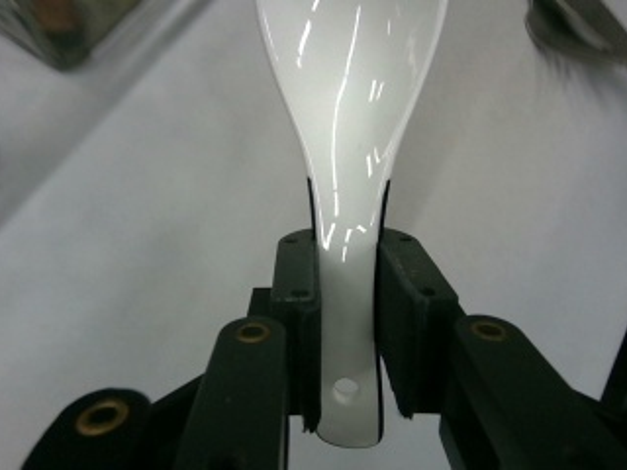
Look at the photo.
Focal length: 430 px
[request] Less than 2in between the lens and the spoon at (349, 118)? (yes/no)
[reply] no
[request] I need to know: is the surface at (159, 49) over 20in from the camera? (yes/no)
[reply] no
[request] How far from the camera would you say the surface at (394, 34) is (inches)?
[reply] 3.3
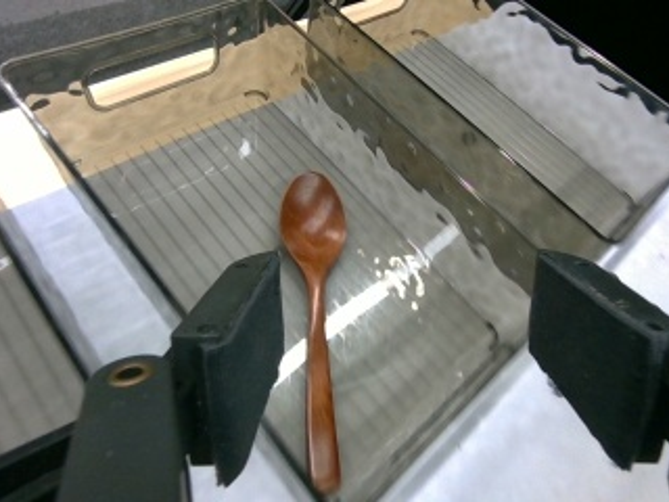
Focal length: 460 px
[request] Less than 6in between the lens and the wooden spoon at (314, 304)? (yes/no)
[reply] no
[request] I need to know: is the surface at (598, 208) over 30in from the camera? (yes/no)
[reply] no
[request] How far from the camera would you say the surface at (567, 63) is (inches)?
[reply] 13.5
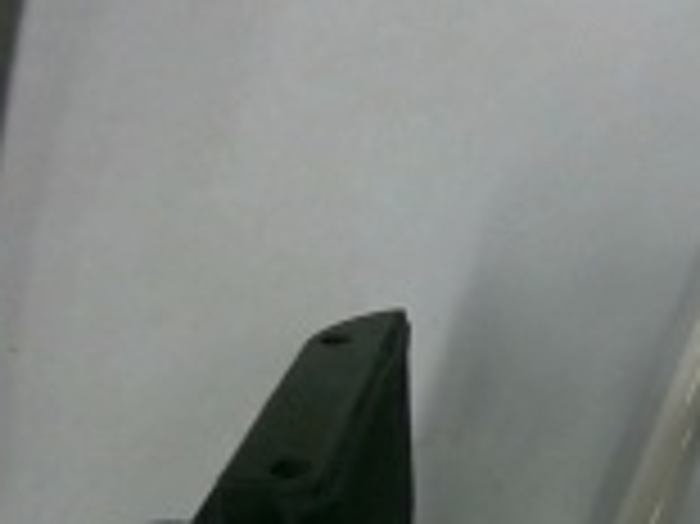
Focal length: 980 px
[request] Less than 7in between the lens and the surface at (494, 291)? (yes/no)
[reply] yes
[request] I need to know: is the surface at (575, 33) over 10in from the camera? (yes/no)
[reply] no
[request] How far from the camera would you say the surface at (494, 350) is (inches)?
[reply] 4.8
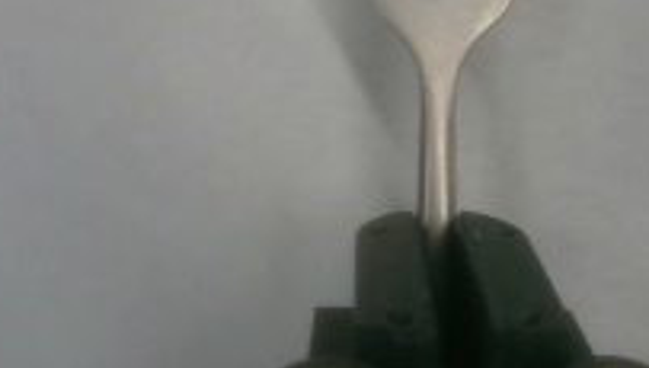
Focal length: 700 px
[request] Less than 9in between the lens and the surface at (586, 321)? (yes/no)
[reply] yes
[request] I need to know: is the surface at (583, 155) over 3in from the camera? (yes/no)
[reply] yes
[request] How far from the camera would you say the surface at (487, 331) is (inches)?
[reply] 2.8
